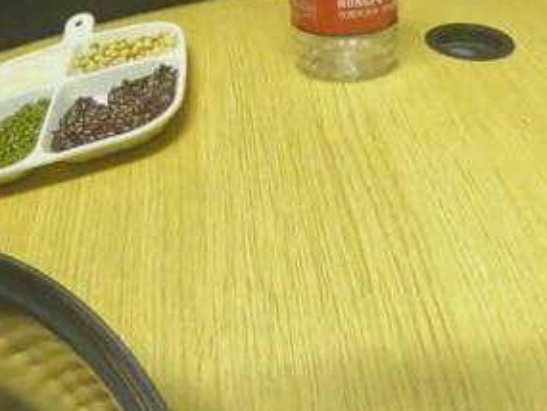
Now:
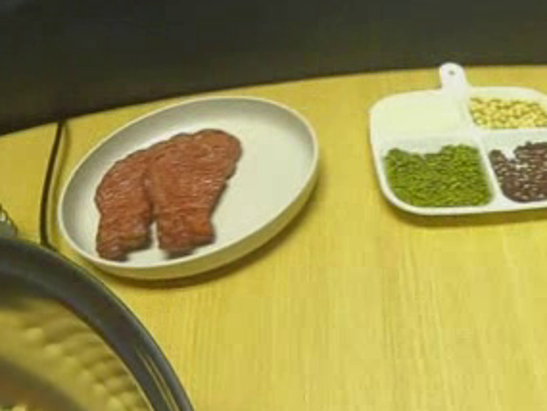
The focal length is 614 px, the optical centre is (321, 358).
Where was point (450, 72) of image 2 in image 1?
[77, 22]
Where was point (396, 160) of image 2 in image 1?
out of view
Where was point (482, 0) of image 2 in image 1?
out of view
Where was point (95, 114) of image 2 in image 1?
out of view
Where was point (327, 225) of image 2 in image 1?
out of view
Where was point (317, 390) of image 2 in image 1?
out of view
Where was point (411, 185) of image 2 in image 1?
out of view
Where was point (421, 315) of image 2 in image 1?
out of view
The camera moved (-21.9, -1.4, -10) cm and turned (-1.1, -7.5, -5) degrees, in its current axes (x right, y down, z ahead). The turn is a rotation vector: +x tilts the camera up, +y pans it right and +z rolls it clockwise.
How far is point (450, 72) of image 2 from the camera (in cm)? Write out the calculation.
Match in image 1: (77, 22)
Lens distortion: too large to triangulate
Estimated depth ≈ 48.6 cm
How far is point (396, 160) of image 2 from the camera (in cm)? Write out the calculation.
Match in image 1: out of view, so can't triangulate
Estimated depth ≈ 43.7 cm
